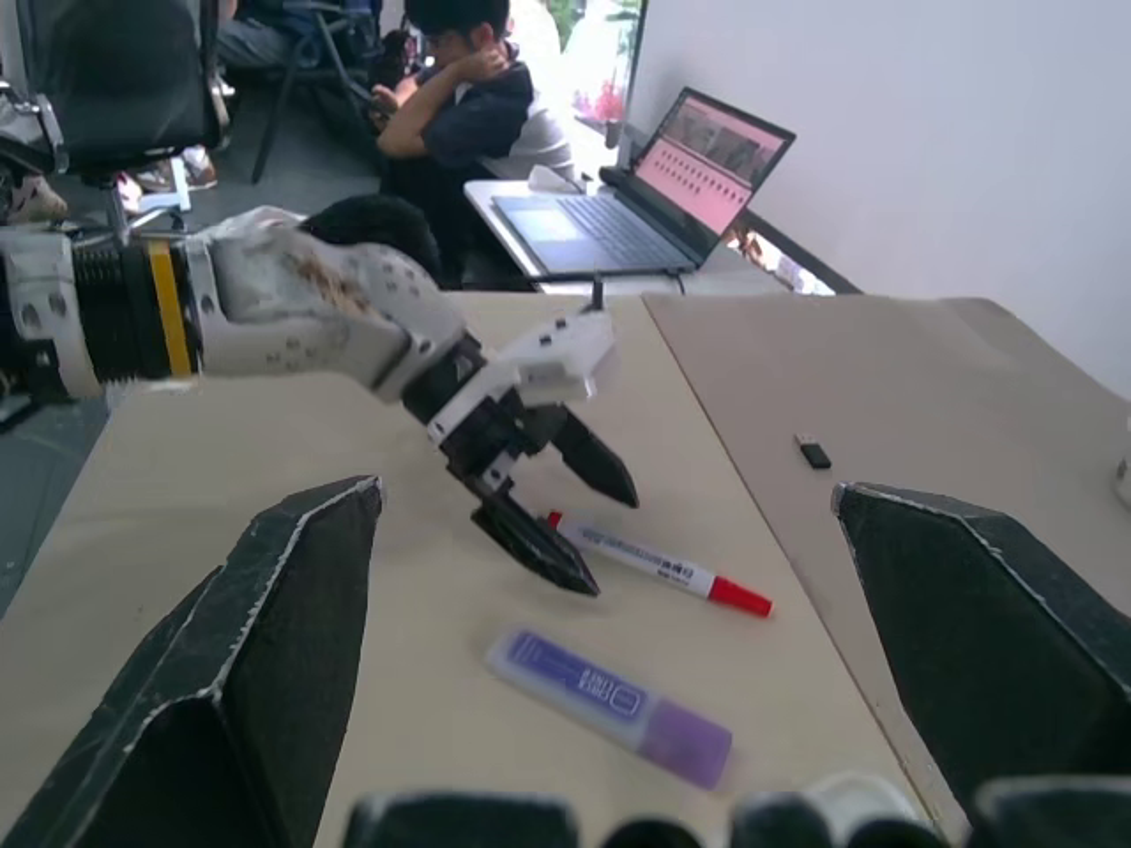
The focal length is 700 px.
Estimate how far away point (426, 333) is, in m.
0.339
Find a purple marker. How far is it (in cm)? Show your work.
Location: (674, 737)
Opposite edges: (496, 647), (724, 763)
Size in the image = √((724 − 496)² + (763 − 647)²) = 256 px
Actual size ≈ 10.9 cm
Depth = focal length × actual size / size in the image = 700 × 10.9 / 256 = 29.8 cm
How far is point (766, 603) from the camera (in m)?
0.365
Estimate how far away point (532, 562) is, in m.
0.353
